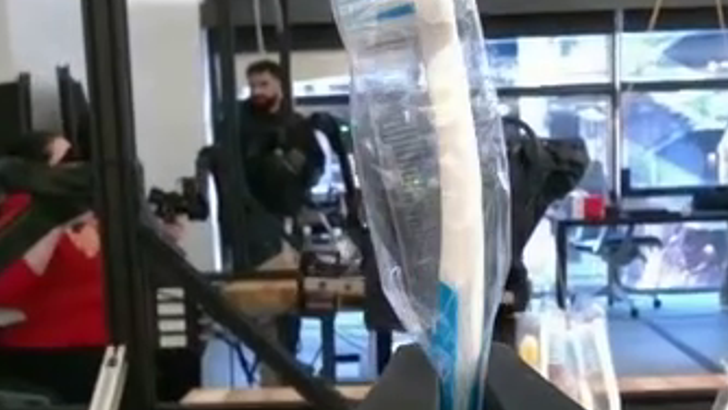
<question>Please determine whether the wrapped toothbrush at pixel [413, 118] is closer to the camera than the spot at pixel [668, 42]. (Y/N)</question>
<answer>Y.</answer>
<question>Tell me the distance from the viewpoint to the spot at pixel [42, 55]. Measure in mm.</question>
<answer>3880 millimeters.</answer>
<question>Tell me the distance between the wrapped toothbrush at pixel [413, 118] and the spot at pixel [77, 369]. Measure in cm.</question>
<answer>229.8 centimeters.</answer>
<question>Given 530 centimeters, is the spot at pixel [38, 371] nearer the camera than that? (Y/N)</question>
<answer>Y.</answer>
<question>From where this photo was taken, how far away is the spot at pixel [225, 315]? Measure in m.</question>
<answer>0.735 meters.</answer>
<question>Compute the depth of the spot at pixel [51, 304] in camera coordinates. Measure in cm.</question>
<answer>215.6 centimeters.</answer>
